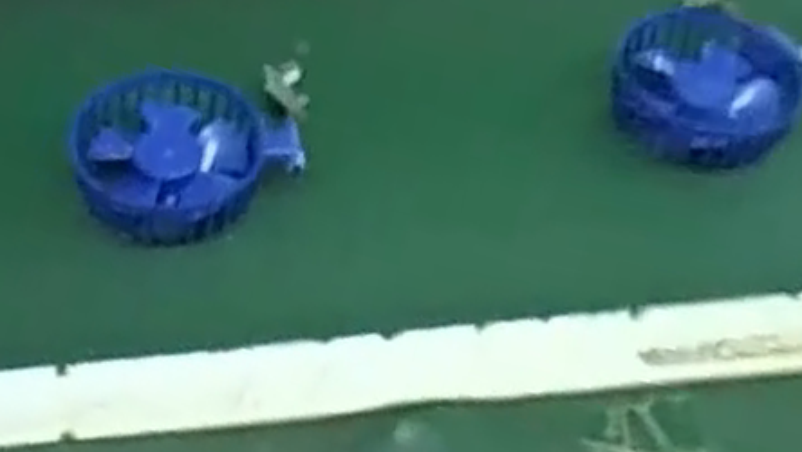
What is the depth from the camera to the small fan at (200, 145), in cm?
62.2
